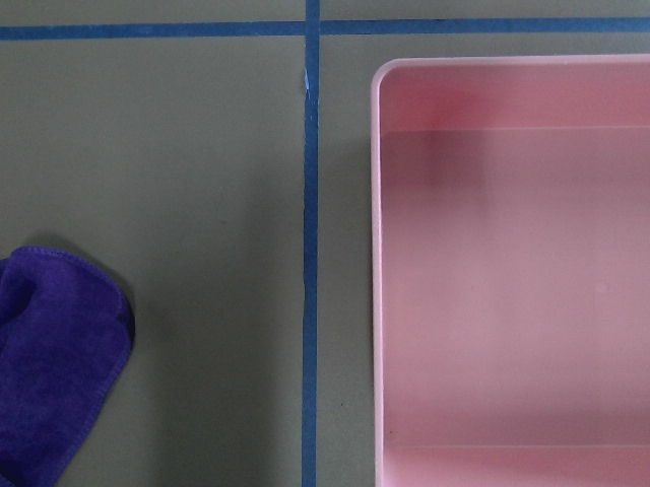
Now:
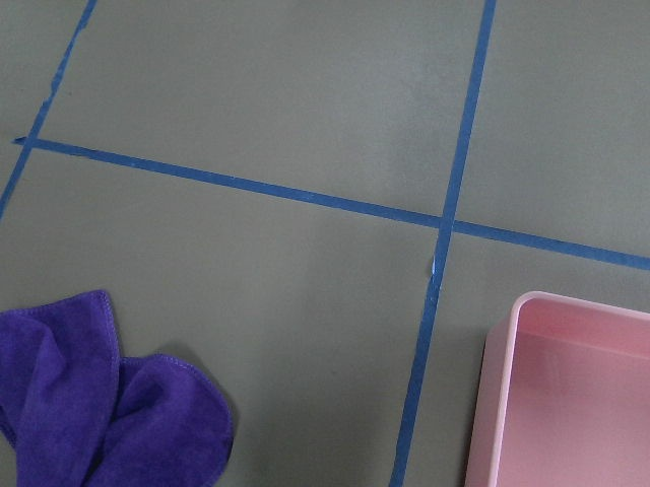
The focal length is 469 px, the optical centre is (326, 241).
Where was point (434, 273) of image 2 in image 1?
[308, 88]
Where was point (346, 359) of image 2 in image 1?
[233, 205]
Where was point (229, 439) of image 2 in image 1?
[128, 316]
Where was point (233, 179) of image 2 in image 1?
[51, 28]
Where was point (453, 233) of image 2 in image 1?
[322, 37]
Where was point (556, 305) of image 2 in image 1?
[422, 74]
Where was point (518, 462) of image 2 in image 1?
[425, 262]
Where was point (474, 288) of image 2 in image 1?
[355, 95]
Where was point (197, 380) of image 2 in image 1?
[75, 266]
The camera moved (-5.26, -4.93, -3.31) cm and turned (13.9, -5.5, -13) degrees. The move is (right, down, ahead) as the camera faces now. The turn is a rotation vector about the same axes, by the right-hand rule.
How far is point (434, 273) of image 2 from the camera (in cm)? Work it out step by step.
In image 1: (308, 88)
Lens distortion: small
Without the rotation = (308, 88) rotated by (-13.9, 5.5, 13) degrees = (374, 211)
Shift in y = 211 - 273 = -62 px
Pixels from centre = 211 - 241 = -30 px
Depth = (focal length * move down - pixels from centre * move ahead) / shift = (469 * (-4.93) - (-30) * (-3.31)) / (-62) = (-2312.17 - 99.3) / (-62) = -2411.47 / (-62) = 38.9 cm
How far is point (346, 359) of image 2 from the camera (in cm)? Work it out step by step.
In image 1: (233, 205)
Lens distortion: small
Without the rotation = (233, 205) rotated by (-13.9, 5.5, 13) degrees = (276, 303)
Shift in x = 276 - 346 = -70 px
Pixels from centre = 276 - 326 = -50 px
Depth = (focal length * move right - pixels from centre * move ahead) / shift = (469 * (-5.26) - (-50) * (-3.31)) / (-70) = (-2466.94 - 165.5) / (-70) = -2632.44 / (-70) = 37.6 cm
